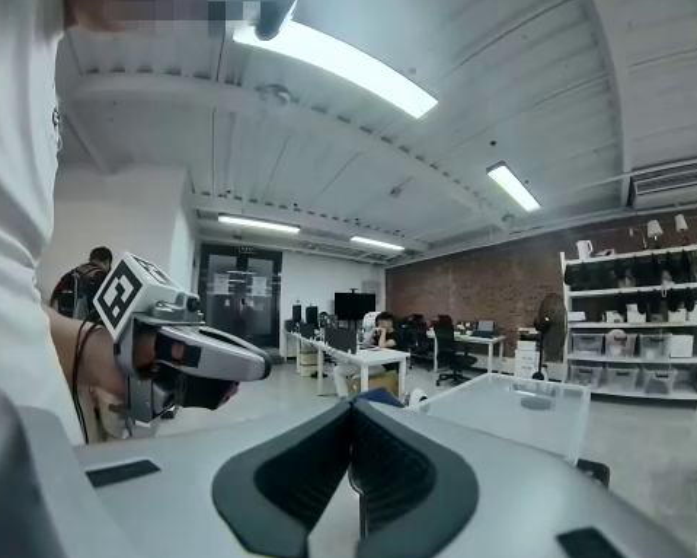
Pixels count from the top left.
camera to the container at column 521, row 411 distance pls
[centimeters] 65
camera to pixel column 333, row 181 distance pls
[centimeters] 275
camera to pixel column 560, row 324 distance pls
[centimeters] 253
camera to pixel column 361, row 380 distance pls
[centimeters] 199
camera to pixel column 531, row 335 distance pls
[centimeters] 269
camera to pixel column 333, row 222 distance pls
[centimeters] 395
